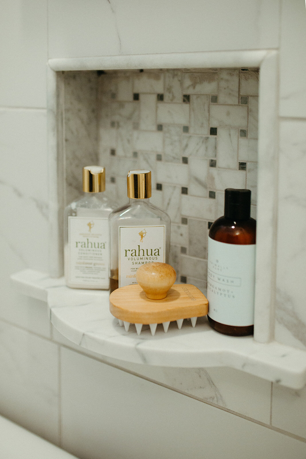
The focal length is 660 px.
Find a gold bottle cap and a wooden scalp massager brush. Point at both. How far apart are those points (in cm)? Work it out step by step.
Gold bottle cap: at (139, 184), depth ≈ 81.0 cm
Wooden scalp massager brush: at (157, 300), depth ≈ 77.9 cm
Difference across the image ≈ 13.9 cm
Depth difference = 81.0 - 77.9 = 3.1 cm
Distance = sqrt(difference across the image^2 + depth difference^2) = sqrt(13.9^2 + 3.1^2) = 14.2 cm
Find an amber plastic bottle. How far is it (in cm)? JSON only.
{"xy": [232, 266], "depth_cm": 74.5}
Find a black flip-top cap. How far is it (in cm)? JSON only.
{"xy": [237, 204], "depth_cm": 74.7}
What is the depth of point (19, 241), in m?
0.974
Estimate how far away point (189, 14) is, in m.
0.738
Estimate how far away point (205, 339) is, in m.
0.763
